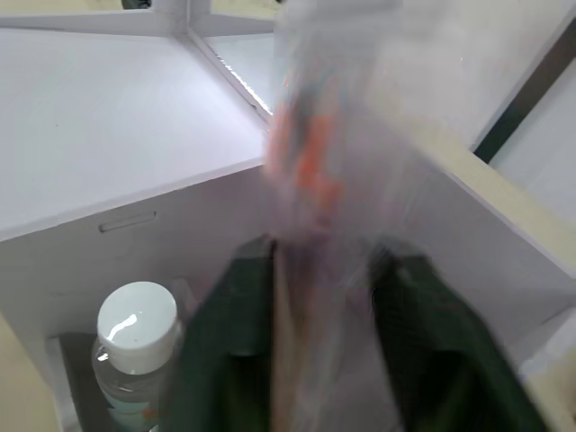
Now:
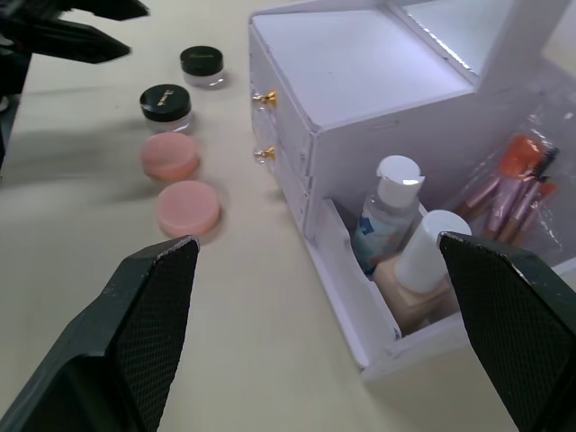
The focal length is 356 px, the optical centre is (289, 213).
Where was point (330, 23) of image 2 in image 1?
[95, 49]
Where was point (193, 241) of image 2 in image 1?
on the gripper
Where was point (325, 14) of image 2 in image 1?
[91, 37]
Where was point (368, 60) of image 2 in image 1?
[134, 106]
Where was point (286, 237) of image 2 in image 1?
[32, 378]
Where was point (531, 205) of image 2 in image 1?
hidden
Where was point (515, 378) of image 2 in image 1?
on the gripper
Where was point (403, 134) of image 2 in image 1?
[169, 229]
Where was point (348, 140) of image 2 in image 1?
[52, 252]
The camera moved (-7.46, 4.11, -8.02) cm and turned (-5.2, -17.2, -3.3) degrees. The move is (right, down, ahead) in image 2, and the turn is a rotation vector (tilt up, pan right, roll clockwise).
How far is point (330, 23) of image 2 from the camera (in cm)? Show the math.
Same point in image 1: (95, 49)
Lens distortion: small
With the camera's turn undone = (95, 49) rotated by (5.2, 17.2, 3.3) degrees = (221, 20)
Parallax in x = 221 − 330 = -109 px
Pixels from centre = 221 − 289 = -68 px
Depth = (focal length × move right − pixels from centre × move ahead) ÷ parallax = (356 × (-7.46) − (-68) × (-8.02)) ÷ (-109) = (-2655.76 − 545.36) ÷ (-109) = -3201.12 ÷ (-109) = 29.4 cm
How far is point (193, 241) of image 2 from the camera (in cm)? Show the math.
Same point in image 1: it moves with the camera, so can't triangulate
Estimated depth ≈ 9.9 cm
